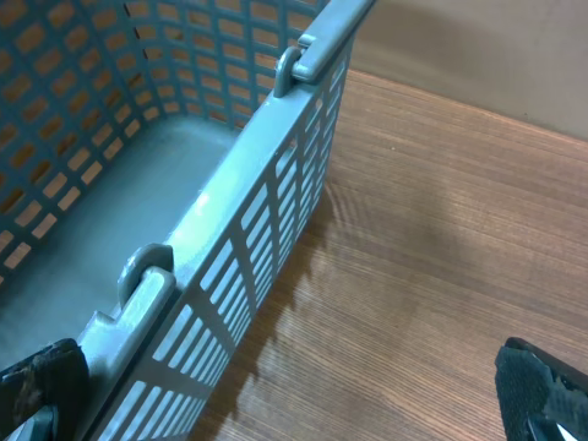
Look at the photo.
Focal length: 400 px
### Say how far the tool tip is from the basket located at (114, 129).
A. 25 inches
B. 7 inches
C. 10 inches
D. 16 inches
D

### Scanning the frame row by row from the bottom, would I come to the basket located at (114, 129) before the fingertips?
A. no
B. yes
A

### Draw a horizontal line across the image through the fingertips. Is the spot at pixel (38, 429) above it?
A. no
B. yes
A

